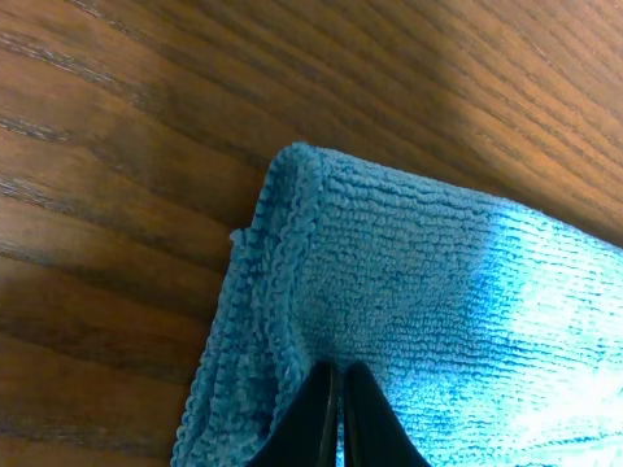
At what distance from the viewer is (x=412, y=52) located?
0.102 m

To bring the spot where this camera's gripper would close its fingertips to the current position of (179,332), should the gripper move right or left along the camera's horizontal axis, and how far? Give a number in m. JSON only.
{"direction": "left", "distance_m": 0.031}

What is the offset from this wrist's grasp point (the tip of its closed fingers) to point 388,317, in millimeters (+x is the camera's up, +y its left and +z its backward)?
(14, -14, -3)

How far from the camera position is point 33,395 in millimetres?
77

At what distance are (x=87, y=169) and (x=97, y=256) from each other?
0.62 inches

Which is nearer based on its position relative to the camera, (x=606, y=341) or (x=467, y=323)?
(x=467, y=323)

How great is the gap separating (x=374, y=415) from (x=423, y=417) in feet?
0.159

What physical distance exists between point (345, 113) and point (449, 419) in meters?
0.085

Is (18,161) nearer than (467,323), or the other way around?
(18,161)

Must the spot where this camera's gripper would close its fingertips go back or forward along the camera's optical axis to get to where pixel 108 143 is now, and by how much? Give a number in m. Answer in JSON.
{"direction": "back", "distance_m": 0.017}

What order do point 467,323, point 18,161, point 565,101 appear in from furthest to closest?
point 565,101 > point 467,323 > point 18,161

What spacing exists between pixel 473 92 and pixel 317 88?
0.154 feet

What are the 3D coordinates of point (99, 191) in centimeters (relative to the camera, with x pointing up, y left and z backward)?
(0.8, 3.8, -7.8)

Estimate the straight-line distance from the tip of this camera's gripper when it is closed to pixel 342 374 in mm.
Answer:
3

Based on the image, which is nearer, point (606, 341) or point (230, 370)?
point (230, 370)

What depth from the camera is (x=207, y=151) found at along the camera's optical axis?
8.5cm

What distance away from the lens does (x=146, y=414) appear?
3.38 inches

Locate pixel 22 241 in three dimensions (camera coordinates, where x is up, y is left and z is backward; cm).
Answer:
(-0.1, 4.9, -7.4)

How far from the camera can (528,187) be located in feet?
0.411

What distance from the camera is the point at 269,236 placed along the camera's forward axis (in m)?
0.085

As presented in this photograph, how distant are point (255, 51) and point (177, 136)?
24mm

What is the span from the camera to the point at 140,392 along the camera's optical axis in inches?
3.35

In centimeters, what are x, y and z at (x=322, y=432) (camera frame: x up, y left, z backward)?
(-3.1, -0.2, -6.5)

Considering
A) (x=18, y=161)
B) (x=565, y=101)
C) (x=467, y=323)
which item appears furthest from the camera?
(x=565, y=101)

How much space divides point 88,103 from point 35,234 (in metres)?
0.024

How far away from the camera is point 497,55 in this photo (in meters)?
0.114

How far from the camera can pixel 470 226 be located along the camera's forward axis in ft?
0.329
